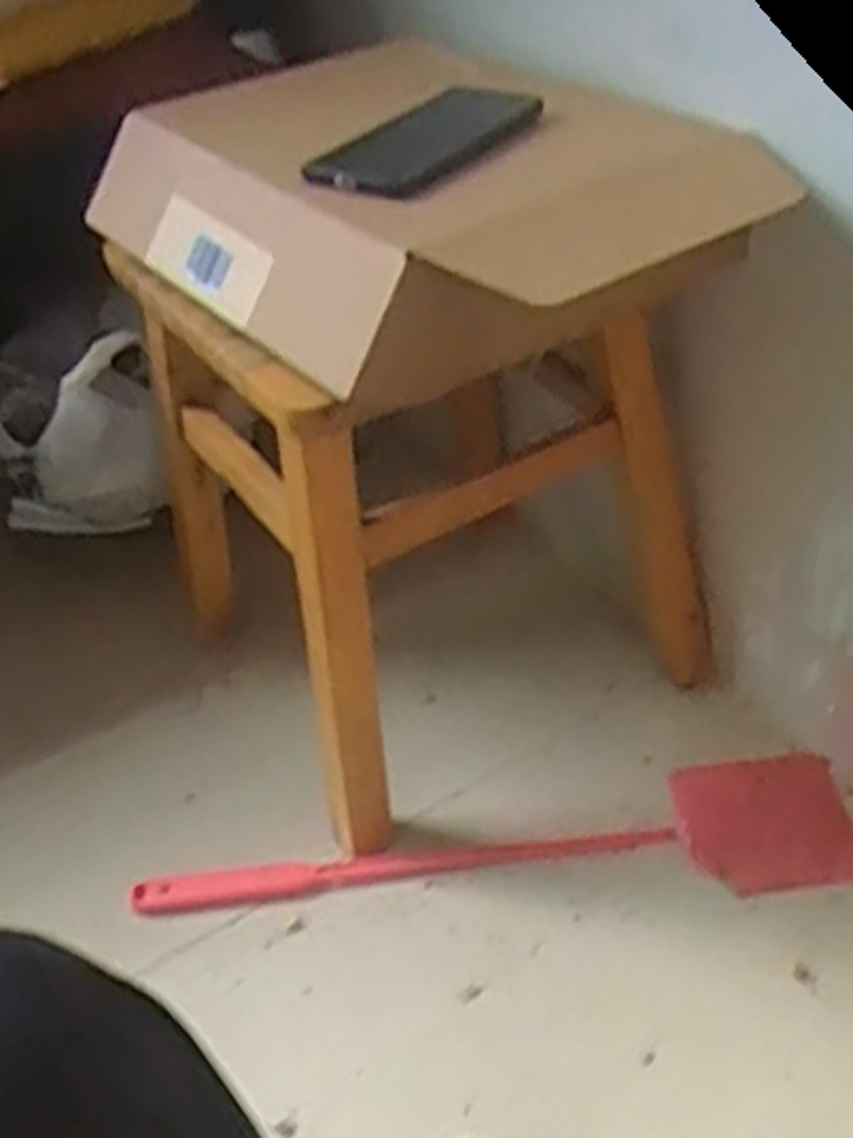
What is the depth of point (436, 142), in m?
0.736
